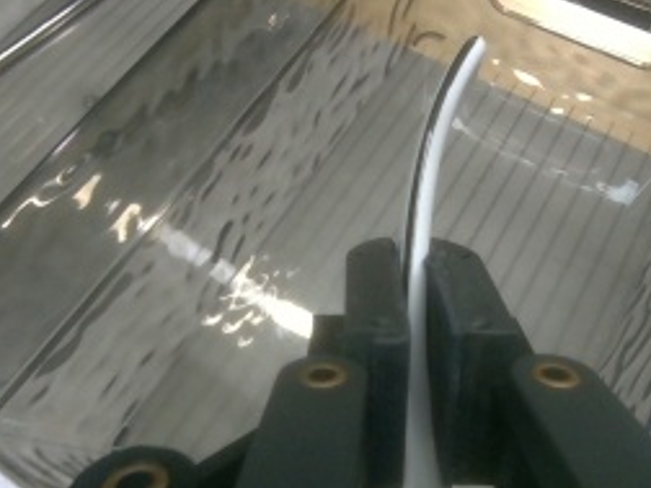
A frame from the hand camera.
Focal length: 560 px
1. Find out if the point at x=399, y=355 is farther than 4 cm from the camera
Yes
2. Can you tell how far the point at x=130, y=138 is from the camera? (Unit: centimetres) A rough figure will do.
22 cm
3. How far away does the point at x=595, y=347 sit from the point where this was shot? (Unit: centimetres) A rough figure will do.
22 cm
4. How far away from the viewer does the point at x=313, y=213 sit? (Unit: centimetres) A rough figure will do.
26 cm
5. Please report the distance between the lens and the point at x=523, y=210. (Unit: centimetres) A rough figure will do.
25 cm
